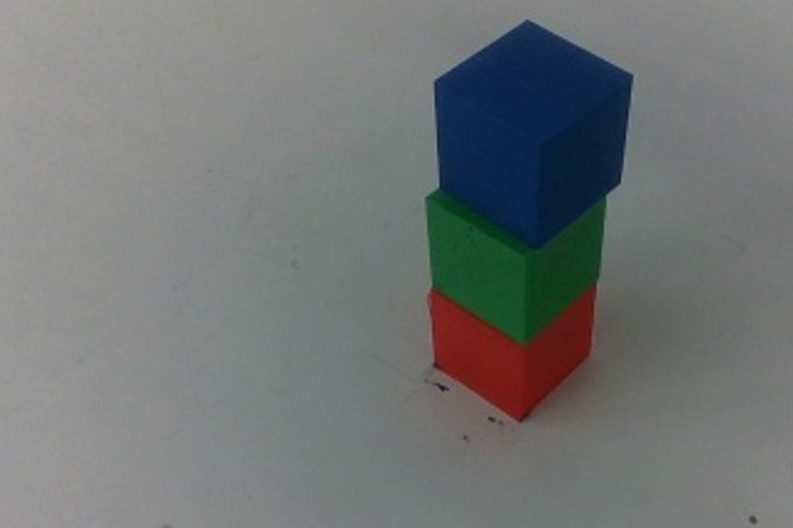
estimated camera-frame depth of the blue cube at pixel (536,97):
37 cm
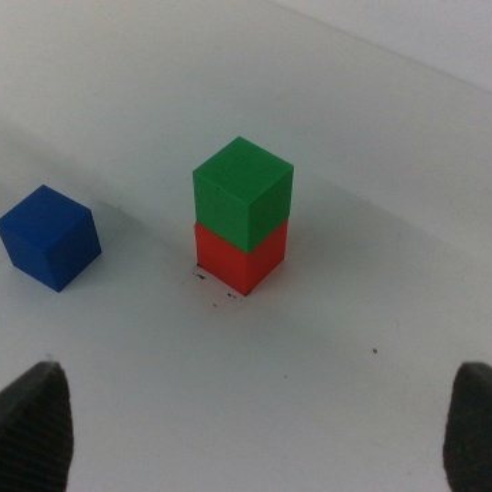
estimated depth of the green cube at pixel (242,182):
41 cm
